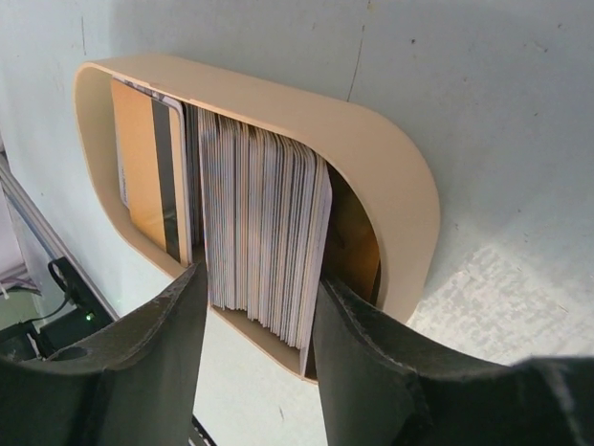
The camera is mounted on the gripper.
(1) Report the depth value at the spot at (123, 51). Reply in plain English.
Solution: Roughly 24 cm.
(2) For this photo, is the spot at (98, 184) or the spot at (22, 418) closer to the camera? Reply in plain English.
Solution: That would be the spot at (22, 418).
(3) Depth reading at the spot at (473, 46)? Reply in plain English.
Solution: The depth is 12 cm.
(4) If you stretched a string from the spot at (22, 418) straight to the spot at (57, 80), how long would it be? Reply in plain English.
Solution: Roughly 35 cm.
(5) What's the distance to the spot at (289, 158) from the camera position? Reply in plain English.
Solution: The camera is 13 cm from the spot at (289, 158).
